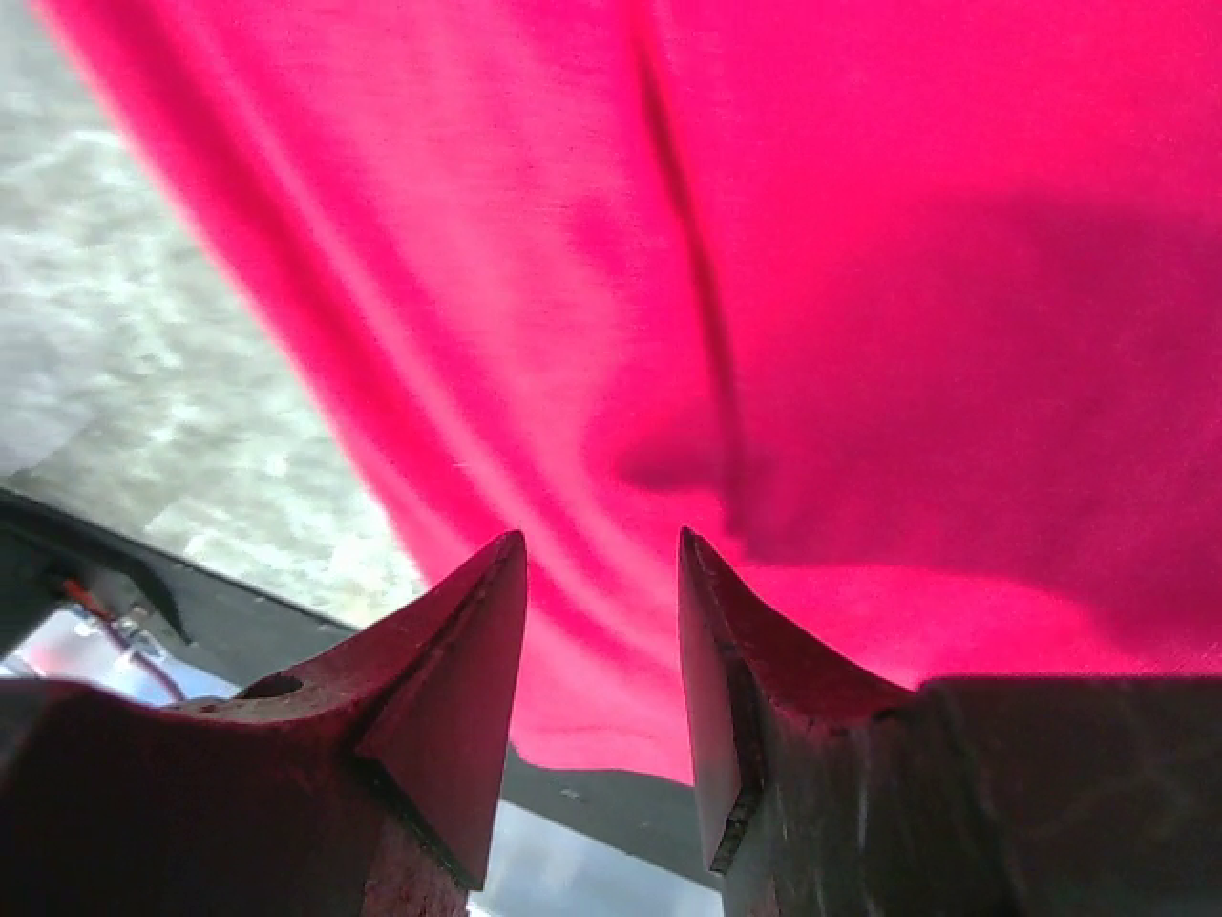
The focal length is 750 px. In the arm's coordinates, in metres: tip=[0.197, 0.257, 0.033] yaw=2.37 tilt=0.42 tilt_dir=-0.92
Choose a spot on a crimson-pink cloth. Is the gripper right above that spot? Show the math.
Crimson-pink cloth: pixel (537, 234)
Spot straight below the gripper: (631, 494)
Error right in the picture ≈ -0.018 m
Error up in the picture ≈ 0.057 m
Picture right, in the arm's axes = (cos(yaw), sin(yaw)) = (cos(2.37), sin(2.37)) = (-0.717, 0.697)
Picture up, in the arm's axes = (-sin(yaw), cos(yaw)) = (-0.697, -0.717)
Move = error right * picture right + error up * picture up = -0.018 * (-0.717, 0.697) + 0.057 * (-0.697, -0.717) = (-0.027, -0.053) m
Goal = tip + move = (0.197, 0.257) + (-0.027, -0.053) = (0.170, 0.204) m
Length of the move = sqrt((-0.027)^2 + (-0.053)^2) = 0.059 m
Lined up (within 0.02 m)? 0.059 >= 0.02, so no
